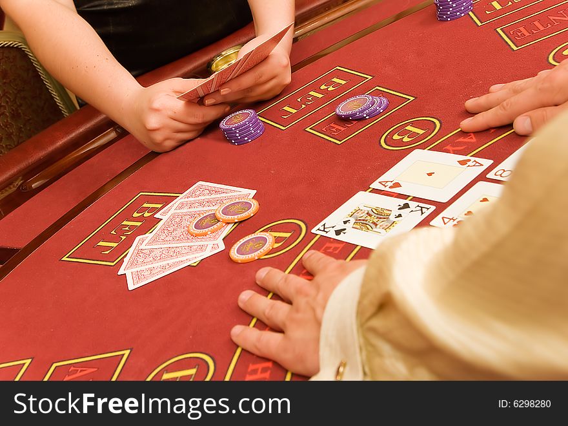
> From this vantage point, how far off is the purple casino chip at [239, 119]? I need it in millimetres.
About 891 millimetres
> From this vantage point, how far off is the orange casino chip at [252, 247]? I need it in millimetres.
About 708 millimetres
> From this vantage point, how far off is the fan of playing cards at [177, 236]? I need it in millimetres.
About 764 millimetres
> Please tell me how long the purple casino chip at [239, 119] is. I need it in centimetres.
About 3.9 centimetres
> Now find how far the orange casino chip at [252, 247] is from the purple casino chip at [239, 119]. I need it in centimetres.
About 22.0 centimetres
